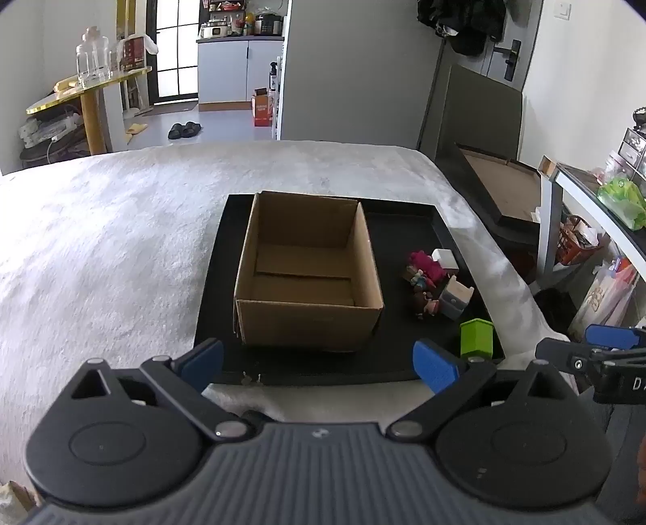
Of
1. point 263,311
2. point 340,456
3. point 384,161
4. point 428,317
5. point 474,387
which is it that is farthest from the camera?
point 384,161

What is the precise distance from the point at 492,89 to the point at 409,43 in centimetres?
80.8

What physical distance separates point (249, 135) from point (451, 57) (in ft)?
4.81

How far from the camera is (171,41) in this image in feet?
7.11

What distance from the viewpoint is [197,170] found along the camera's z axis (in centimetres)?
67.0

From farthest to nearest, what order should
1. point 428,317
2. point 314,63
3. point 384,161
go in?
point 314,63 > point 384,161 > point 428,317

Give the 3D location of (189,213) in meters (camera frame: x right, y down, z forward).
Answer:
(-0.245, -0.105, 0.525)

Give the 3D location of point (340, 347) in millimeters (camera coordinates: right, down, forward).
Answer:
(25, 90, 337)

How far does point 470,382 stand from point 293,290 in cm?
33.9

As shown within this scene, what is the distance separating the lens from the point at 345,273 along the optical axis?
0.43 meters

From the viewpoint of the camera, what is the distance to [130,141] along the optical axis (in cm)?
187.6

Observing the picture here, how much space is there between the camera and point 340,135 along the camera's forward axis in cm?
169.9

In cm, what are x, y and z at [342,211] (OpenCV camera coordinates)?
(3.4, -8.2, 42.2)

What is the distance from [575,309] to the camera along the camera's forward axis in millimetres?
684

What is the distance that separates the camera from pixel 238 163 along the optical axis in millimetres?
708

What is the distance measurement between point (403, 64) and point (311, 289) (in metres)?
1.65

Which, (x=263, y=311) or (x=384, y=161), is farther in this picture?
(x=384, y=161)

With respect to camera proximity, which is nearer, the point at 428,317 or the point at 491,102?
the point at 428,317

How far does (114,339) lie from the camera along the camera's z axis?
32.5 centimetres

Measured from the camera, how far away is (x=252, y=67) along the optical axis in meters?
2.22

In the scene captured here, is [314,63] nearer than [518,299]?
No

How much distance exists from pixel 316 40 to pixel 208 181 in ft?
4.03

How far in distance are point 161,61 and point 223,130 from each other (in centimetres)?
148.6
